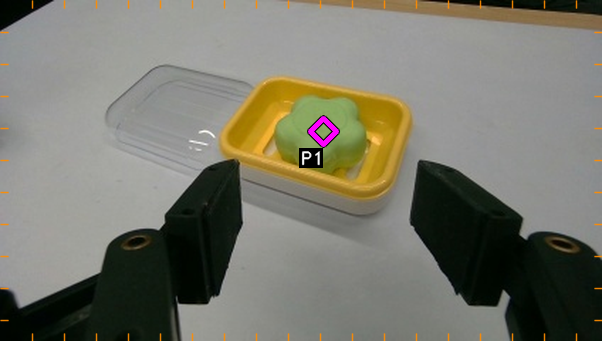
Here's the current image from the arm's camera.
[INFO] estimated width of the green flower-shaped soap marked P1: 63 millimeters
